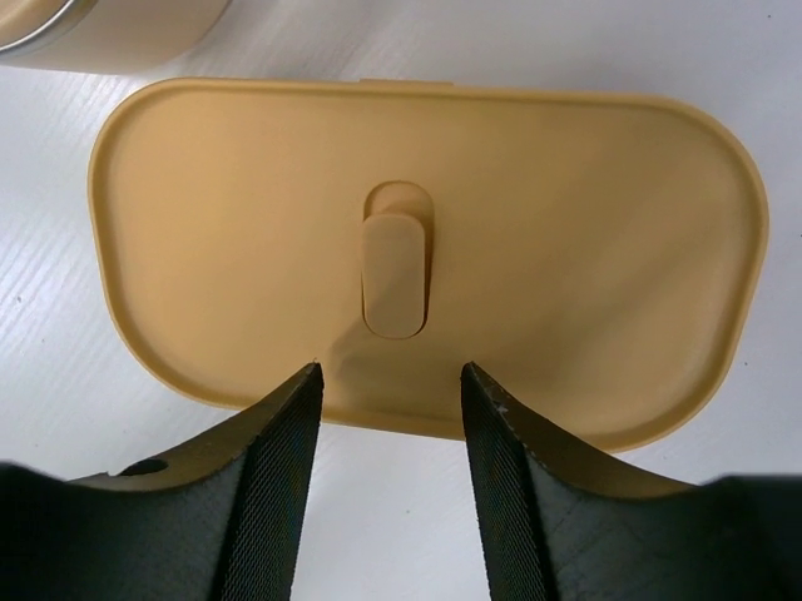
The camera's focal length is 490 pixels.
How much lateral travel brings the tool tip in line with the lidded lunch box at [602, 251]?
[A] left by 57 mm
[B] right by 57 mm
B
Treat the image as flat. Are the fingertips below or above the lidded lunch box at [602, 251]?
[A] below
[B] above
A
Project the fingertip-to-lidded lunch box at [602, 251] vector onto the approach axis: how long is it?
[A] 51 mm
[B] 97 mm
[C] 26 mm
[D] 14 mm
D
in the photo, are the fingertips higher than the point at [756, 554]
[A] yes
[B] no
A
